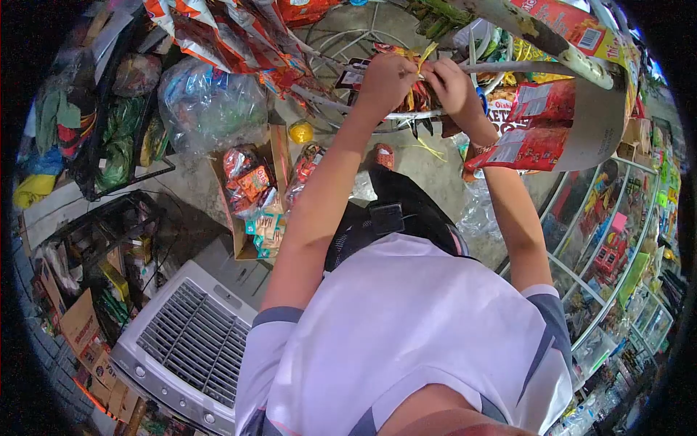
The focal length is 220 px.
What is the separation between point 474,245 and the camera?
5.145ft

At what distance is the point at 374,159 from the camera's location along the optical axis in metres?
1.253

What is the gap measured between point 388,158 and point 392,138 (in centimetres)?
12.5

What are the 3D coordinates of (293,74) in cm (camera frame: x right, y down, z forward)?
(-11.6, -29.6, 35.4)

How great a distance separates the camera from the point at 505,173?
0.281m

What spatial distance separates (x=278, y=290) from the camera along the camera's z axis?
0.264 meters

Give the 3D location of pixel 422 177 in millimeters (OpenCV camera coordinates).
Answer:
(411, -278, 1254)

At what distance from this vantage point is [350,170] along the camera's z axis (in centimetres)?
31.7

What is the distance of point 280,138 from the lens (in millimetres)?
1070

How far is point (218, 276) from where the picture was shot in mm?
1048

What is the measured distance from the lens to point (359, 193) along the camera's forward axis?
1.324 m

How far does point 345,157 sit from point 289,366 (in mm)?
268

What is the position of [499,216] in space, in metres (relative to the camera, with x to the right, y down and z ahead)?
(0.247, -0.015, 0.316)

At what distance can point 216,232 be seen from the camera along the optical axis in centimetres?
140.2
